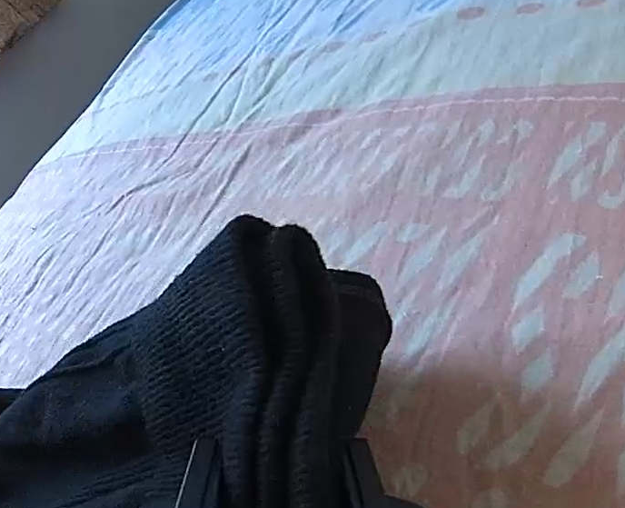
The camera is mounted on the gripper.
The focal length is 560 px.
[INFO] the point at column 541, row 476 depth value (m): 0.120
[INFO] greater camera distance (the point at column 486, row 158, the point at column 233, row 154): point at column 233, row 154
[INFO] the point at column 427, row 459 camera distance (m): 0.140
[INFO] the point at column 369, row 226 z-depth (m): 0.209
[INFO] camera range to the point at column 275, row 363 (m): 0.113
